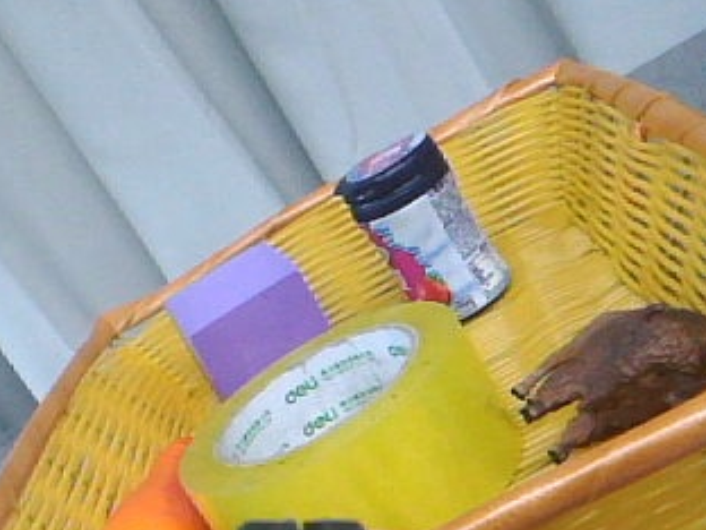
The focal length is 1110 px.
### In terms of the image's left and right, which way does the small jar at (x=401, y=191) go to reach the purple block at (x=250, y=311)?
left

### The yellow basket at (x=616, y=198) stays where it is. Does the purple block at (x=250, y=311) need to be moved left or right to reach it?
right

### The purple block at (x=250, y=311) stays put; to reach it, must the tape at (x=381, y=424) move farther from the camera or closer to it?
farther

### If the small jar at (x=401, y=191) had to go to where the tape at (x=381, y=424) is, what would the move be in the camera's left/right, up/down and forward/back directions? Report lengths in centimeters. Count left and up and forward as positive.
[1.9, -8.7, -13.4]

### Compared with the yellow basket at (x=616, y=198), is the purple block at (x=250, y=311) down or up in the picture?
down

